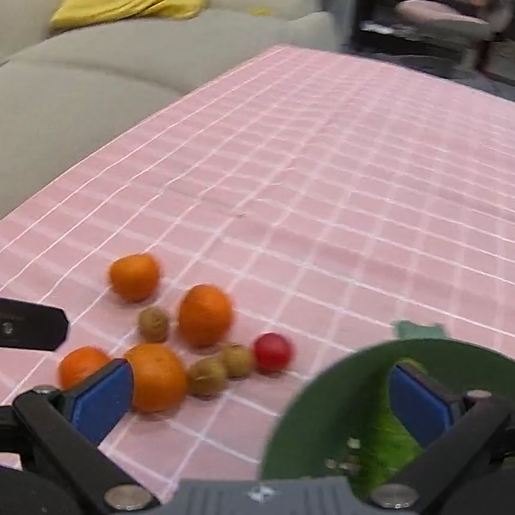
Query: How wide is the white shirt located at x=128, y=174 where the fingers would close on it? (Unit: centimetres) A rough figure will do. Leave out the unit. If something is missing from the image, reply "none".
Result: none
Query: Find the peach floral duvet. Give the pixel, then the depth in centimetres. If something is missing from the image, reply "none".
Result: none
Query: Give a pixel on a red tomato, and its distance along the optical axis in centimetres. If something is missing from the image, reply "none".
Result: x=273, y=352, 31cm
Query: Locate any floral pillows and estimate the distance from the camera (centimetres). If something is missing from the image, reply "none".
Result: none
Query: Tell me the distance between the camera and the green colander located at x=342, y=396. (Unit: centimetres) A rough figure will do. Leave out the unit. If something is missing from the image, reply "none".
Result: 25
